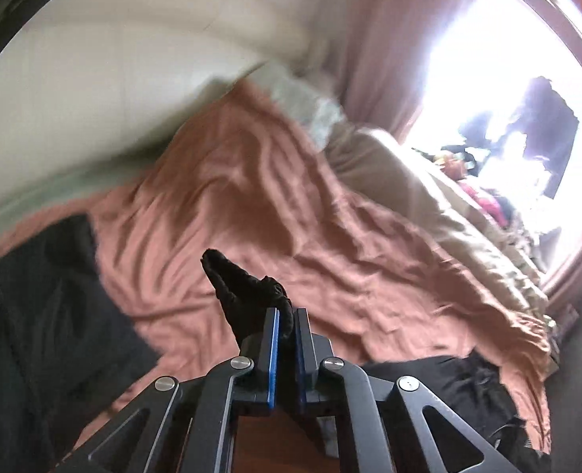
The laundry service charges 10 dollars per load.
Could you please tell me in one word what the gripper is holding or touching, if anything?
Cloth
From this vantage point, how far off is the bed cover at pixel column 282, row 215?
approx. 52.0 centimeters
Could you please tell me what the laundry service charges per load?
The laundry service charges 10 dollars per load.
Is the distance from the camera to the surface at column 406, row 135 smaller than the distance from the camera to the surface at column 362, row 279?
no
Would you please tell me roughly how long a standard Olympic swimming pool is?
A standard Olympic swimming pool is 50 metres long.
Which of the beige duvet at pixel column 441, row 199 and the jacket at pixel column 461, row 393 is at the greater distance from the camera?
the beige duvet
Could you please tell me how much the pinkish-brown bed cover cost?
I can't tell from the photo
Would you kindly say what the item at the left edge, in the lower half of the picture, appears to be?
A piece of black fabric
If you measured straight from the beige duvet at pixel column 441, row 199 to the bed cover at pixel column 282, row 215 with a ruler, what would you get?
approx. 76.6 centimeters
